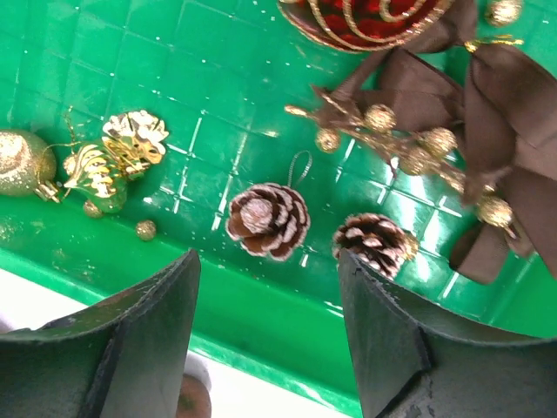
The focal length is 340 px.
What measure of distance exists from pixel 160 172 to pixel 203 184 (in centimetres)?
2.6

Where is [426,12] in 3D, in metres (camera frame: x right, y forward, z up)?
(0.051, 0.115, 0.068)

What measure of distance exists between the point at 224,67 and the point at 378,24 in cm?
8.8

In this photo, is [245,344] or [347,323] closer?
[347,323]

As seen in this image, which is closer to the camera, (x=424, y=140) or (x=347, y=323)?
(x=347, y=323)

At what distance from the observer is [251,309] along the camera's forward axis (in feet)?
0.59

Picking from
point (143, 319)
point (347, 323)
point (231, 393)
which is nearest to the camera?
point (143, 319)

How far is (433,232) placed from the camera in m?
0.19

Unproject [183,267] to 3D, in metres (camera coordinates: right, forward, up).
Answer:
(-0.033, 0.119, -0.020)

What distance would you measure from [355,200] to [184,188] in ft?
0.32

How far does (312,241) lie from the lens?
0.20 meters

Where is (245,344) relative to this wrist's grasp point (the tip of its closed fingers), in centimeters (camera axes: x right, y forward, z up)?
(-1.1, 0.9, -4.1)

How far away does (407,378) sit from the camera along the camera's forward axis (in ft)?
0.24

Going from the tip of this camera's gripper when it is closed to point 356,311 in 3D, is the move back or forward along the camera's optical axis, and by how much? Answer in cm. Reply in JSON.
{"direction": "back", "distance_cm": 3.2}

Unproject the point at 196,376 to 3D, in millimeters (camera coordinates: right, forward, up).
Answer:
(-55, 227, -110)

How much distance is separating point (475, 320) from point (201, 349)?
0.15 metres

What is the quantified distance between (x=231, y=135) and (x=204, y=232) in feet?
0.20

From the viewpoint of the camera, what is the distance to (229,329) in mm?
163

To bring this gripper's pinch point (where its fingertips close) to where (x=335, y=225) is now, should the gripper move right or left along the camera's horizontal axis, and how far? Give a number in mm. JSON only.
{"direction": "right", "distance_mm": 36}

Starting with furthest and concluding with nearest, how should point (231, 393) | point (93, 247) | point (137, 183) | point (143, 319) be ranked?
point (231, 393), point (137, 183), point (93, 247), point (143, 319)

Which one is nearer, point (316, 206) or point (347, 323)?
point (347, 323)

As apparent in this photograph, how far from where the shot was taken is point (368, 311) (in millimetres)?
103

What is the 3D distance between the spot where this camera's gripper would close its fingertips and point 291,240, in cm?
2.5

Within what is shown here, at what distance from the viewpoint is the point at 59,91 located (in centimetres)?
19.3

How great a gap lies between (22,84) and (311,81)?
6.56 inches

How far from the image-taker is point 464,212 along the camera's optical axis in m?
0.18

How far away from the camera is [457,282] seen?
19.2 cm
